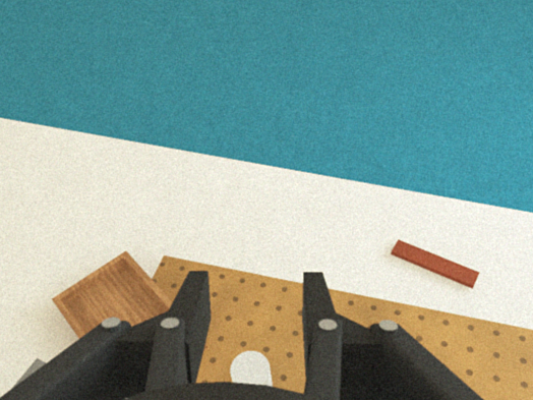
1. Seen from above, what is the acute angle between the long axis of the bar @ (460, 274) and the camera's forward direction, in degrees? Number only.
54
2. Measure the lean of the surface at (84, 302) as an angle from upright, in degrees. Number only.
90
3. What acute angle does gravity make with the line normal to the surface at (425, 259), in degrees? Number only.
2
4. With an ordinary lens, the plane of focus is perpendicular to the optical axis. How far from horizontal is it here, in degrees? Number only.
43
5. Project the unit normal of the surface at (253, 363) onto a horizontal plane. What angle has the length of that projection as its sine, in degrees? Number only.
0
